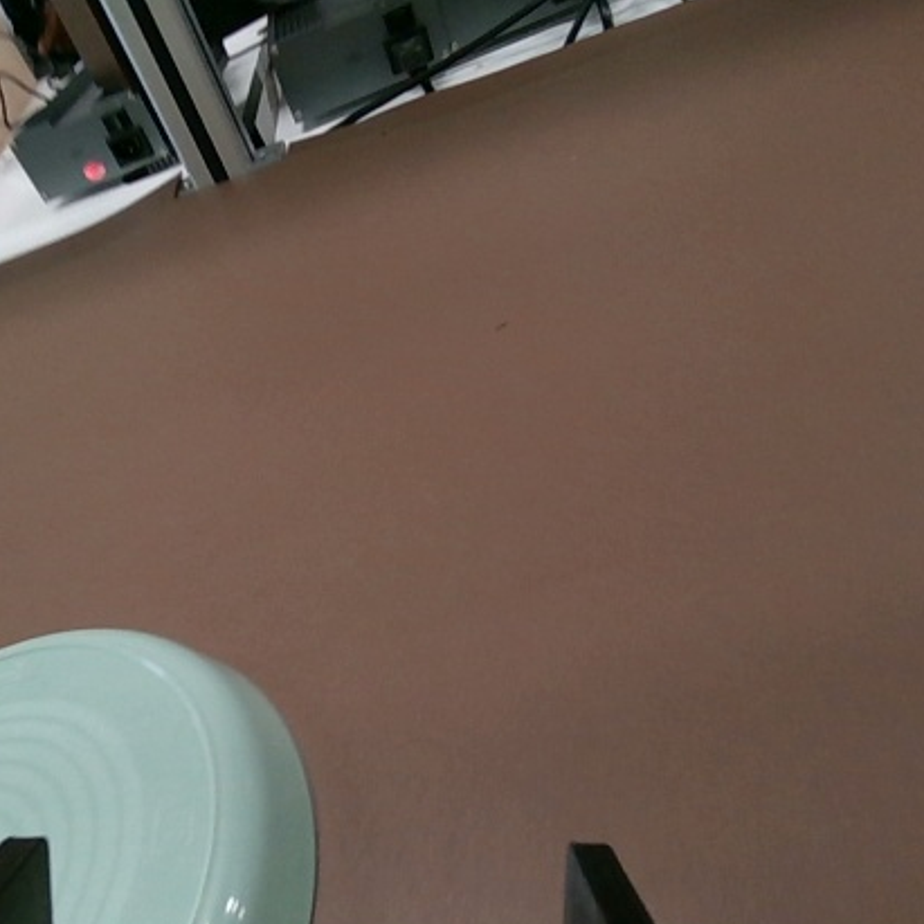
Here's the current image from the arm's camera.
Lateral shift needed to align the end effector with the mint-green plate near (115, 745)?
5.3 centimeters to the left

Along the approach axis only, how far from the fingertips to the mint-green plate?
5.6 centimeters

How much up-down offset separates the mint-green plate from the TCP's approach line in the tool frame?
0.3 centimeters up

